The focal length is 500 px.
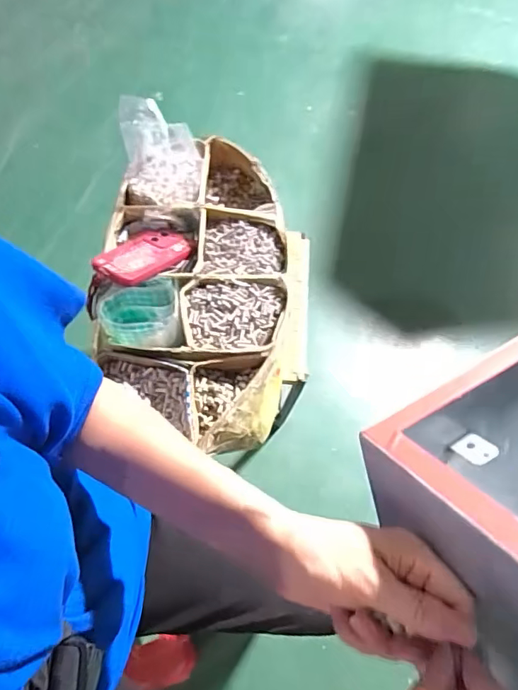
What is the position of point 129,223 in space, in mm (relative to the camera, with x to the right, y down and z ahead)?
(-215, -193, 810)

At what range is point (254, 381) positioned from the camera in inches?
28.44

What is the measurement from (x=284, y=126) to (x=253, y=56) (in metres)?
0.262

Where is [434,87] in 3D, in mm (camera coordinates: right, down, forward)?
(489, -725, 1546)

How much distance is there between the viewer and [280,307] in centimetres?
77.3

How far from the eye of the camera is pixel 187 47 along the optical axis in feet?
5.279

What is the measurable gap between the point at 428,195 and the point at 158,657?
4.577 feet

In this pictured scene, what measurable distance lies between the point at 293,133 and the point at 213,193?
0.784 metres

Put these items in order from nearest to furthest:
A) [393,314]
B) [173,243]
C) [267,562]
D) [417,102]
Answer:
[267,562] → [173,243] → [393,314] → [417,102]

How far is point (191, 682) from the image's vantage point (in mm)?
934

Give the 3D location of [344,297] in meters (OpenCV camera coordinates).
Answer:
(0.232, -0.125, 1.448)

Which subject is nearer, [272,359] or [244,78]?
[272,359]

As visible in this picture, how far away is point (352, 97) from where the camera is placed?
1569 mm

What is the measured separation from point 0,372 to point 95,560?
0.736 ft

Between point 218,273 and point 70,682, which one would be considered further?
point 218,273

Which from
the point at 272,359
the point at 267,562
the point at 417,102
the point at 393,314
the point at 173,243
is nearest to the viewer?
the point at 267,562

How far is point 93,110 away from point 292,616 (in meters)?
1.732

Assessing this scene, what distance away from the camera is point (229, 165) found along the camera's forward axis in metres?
0.907

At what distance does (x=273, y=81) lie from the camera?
5.291ft

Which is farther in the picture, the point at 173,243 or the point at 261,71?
the point at 261,71

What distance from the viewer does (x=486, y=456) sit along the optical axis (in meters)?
0.347

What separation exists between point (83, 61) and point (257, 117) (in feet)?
2.108

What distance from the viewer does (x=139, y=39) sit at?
163.9 centimetres
